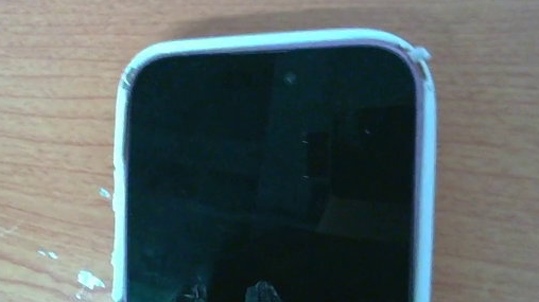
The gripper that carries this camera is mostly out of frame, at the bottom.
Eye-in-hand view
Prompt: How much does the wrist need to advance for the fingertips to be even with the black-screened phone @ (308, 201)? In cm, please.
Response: Around 0.8 cm to go.

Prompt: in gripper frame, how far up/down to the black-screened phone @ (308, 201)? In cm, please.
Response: You'd move 2.2 cm up.

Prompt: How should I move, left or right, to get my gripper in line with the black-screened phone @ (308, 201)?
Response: The answer is right.

